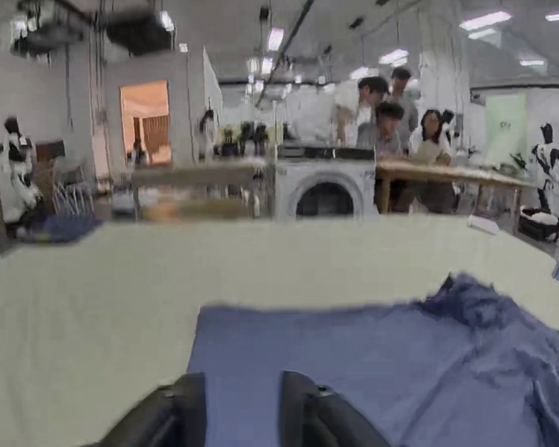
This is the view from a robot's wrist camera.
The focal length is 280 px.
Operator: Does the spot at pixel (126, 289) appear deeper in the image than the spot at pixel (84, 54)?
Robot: no
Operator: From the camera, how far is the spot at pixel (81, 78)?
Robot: The camera sees the spot at pixel (81, 78) at a depth of 4.359 m.
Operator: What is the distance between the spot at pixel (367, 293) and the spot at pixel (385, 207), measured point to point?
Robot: Taking depth into account, the spot at pixel (367, 293) and the spot at pixel (385, 207) are 1.300 m apart.
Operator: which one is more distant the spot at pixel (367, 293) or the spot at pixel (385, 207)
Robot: Comparing the spot at pixel (367, 293) with the spot at pixel (385, 207), the object at greater depth is the spot at pixel (385, 207).
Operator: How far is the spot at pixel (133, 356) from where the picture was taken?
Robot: The spot at pixel (133, 356) has a depth from the camera of 0.324 m.
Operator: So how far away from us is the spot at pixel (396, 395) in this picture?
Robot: The spot at pixel (396, 395) sits 0.286 m from the camera.
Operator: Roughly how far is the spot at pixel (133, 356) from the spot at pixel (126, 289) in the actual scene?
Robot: From the spot at pixel (133, 356) to the spot at pixel (126, 289) it is 0.211 m.
